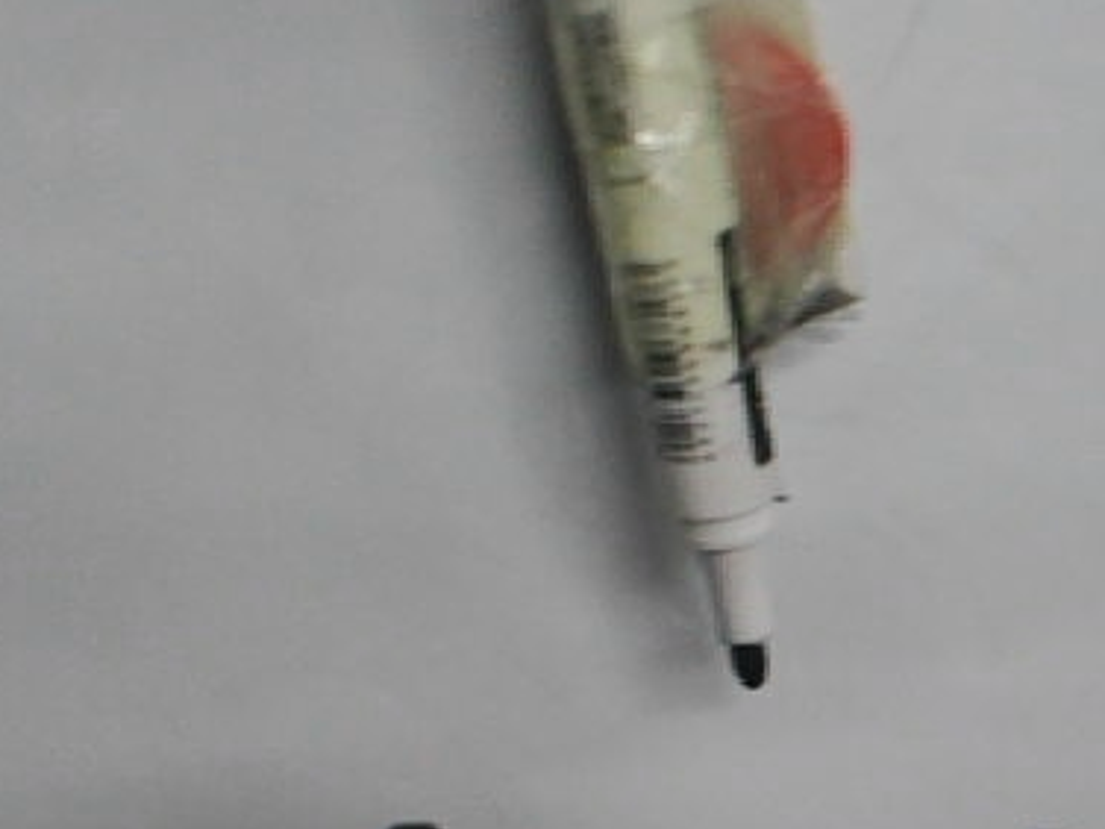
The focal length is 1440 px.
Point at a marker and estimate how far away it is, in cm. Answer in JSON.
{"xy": [636, 72], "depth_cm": 14.9}
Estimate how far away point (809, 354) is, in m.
0.19
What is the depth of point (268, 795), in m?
0.21
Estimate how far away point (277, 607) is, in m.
0.20
